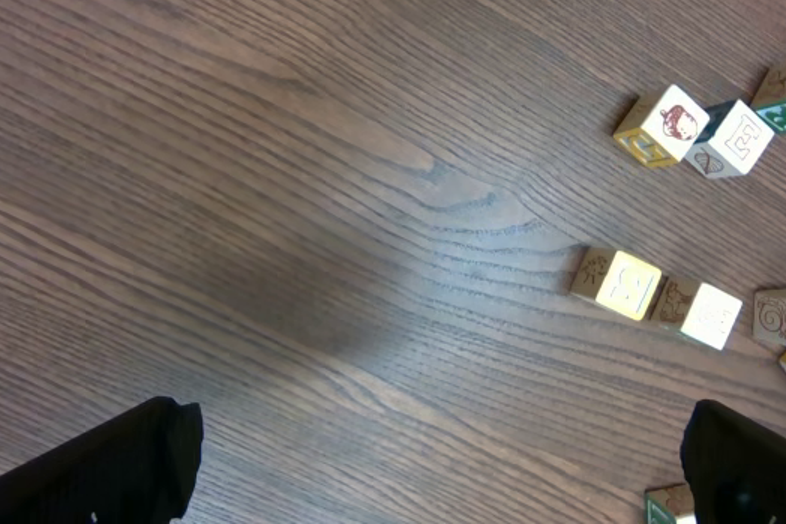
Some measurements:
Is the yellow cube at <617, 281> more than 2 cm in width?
yes
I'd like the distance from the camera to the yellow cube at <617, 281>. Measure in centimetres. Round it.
The camera is 26 cm from the yellow cube at <617, 281>.
